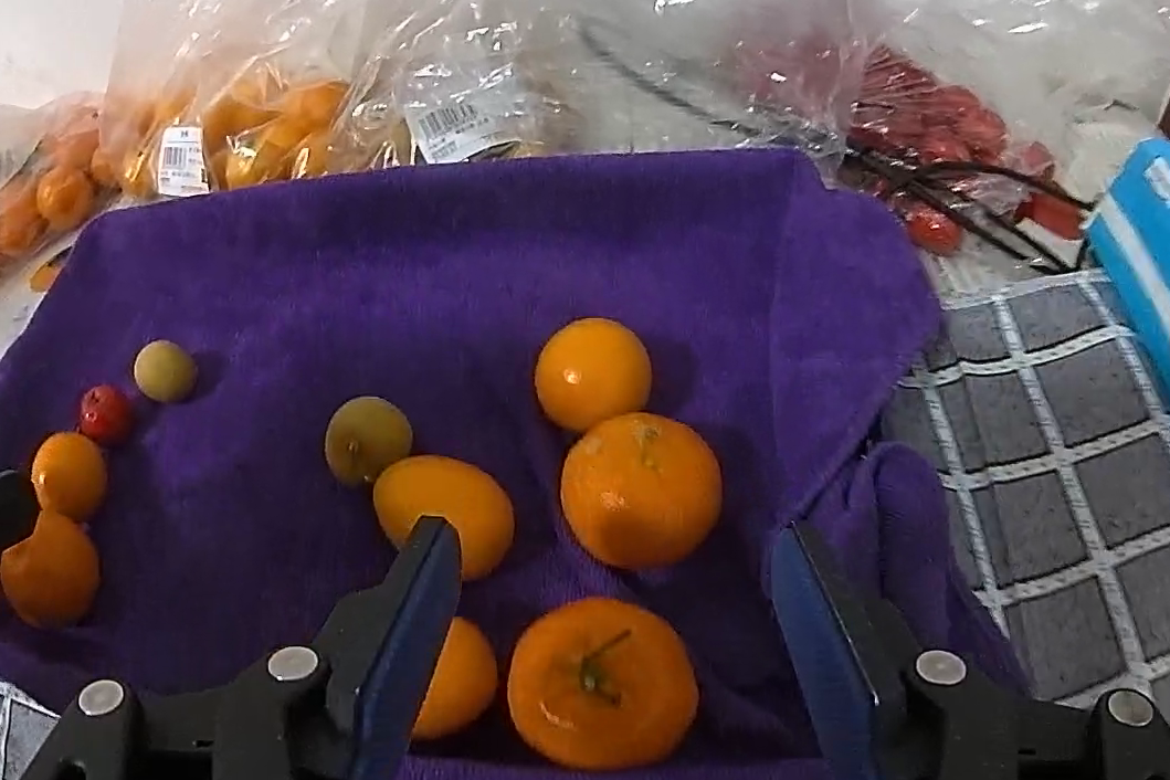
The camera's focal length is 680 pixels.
**To get the red fruit at pixel (103, 419) sliding away from the large orange at pixel (643, 478), which side of it do I hit, left or right, camera view?**
right

**To slide the large orange at pixel (643, 478) until it touches the red fruit at pixel (103, 419), which way, right or left, must the large orange at pixel (643, 478) be pushed as seen in the image?**
left

